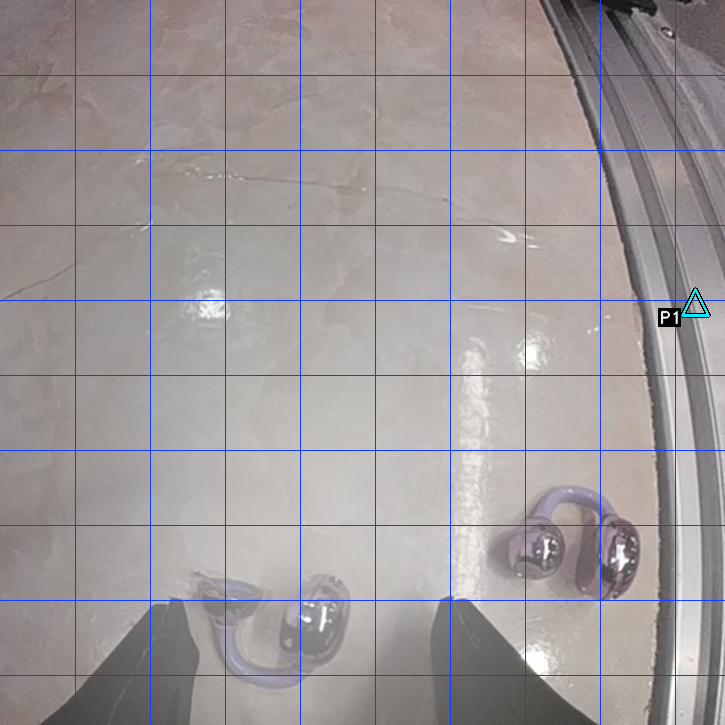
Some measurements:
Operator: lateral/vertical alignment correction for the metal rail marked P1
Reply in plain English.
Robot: Translate 122 mm right and 44 mm up.
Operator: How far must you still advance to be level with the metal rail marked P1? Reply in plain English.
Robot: 67 mm ahead.
